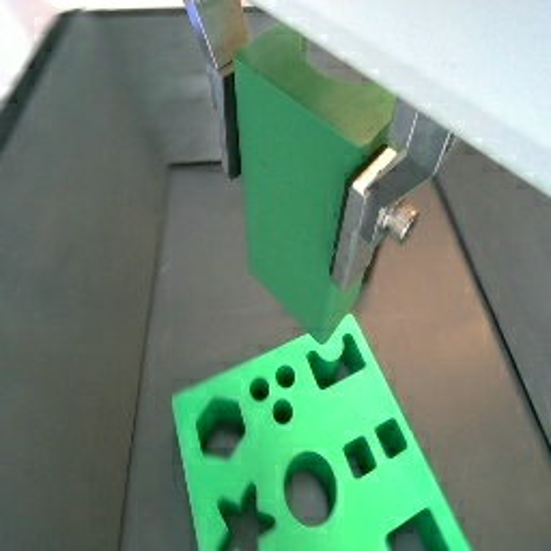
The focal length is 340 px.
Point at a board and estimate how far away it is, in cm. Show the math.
Location: (263, 457)
Edge pixels: (194, 530), (409, 431)
Span in pixels = sqrt((409 - 194)^2 + (530 - 431)^2) = 237 px
Real span ≈ 23.0 cm
Distance = focal length * real span / span in pixels = 340 * 23.0 / 237 = 33.0 cm
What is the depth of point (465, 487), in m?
0.378
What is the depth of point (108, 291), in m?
0.430
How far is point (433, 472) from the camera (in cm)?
38.6
